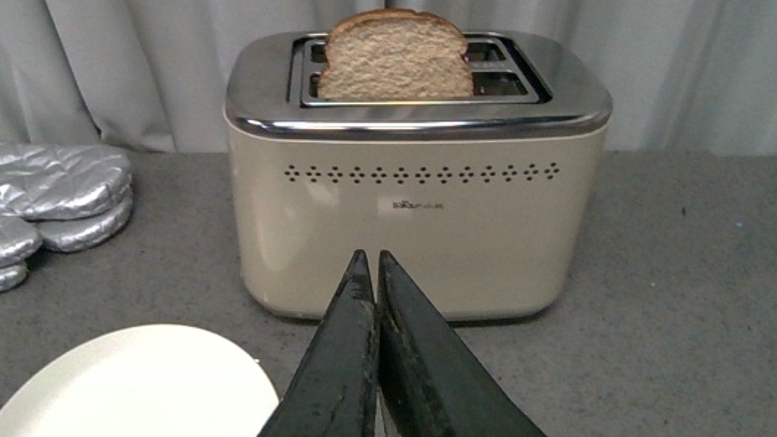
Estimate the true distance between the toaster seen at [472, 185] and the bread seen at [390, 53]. 96 millimetres
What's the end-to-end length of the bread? 87 millimetres
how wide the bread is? 58 millimetres
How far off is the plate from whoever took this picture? 388 millimetres
